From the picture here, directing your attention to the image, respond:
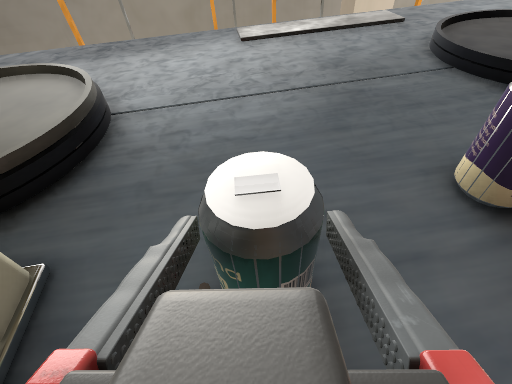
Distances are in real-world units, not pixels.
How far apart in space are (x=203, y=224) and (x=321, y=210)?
0.059 meters

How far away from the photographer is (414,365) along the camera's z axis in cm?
6.8

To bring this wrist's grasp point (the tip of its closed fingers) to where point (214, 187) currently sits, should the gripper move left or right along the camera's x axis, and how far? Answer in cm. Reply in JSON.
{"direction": "left", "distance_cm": 2.4}

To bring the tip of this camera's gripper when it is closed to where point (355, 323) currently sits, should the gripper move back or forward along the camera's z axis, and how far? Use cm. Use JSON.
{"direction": "forward", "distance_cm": 2.1}

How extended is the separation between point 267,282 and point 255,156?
2.63 inches

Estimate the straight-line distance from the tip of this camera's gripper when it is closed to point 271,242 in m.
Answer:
0.053

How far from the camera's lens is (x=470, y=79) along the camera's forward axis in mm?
441

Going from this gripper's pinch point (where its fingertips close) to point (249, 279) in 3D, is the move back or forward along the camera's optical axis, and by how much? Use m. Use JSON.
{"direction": "back", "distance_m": 0.036}

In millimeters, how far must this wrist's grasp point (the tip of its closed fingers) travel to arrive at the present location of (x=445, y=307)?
151

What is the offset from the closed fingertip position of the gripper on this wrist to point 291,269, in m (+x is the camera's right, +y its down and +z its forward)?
(0.014, 0.017, -0.039)

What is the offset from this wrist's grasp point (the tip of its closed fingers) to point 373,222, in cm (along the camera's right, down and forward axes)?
(10.8, 0.8, 8.1)

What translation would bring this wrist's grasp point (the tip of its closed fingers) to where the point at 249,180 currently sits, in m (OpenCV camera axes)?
(-0.007, -0.027, -0.037)

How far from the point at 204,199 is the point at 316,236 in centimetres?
5.8

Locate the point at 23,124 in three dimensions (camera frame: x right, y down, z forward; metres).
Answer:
(-0.307, -0.089, 0.346)

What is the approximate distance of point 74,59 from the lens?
651mm

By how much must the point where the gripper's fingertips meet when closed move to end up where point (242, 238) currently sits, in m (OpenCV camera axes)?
(-0.010, -0.001, -0.053)

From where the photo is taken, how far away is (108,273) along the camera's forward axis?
229 mm

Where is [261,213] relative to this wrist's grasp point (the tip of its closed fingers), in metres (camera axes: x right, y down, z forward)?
(-0.001, -0.012, -0.051)

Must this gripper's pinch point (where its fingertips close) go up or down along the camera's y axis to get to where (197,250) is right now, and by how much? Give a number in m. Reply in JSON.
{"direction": "down", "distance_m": 0.032}

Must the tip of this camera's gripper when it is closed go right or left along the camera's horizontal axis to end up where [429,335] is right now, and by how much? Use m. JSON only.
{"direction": "right", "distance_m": 0.045}
